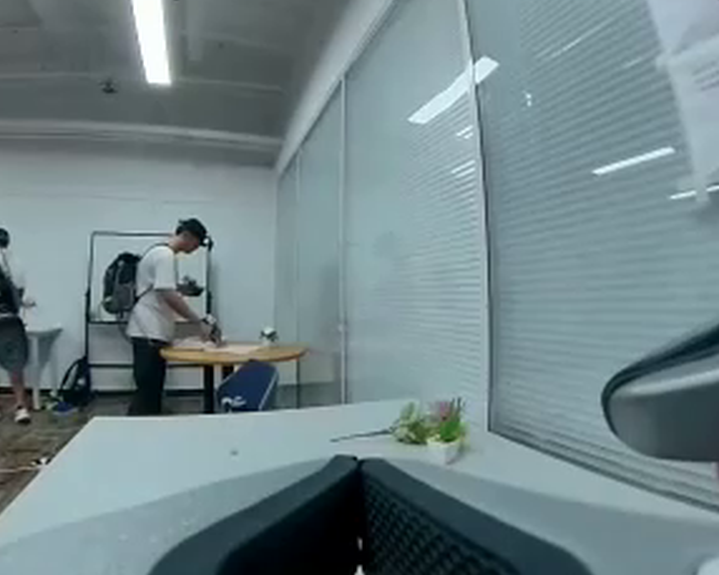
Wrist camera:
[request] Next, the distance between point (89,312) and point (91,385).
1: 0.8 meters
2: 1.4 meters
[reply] 1
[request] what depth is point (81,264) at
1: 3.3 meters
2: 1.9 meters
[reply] 1
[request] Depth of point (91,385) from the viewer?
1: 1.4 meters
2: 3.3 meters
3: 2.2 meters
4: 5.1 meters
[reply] 2
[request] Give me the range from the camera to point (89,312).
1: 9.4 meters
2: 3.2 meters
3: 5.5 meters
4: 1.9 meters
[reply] 2
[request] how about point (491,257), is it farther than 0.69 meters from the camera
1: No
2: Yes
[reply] 2
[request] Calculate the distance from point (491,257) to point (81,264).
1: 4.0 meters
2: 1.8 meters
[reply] 1
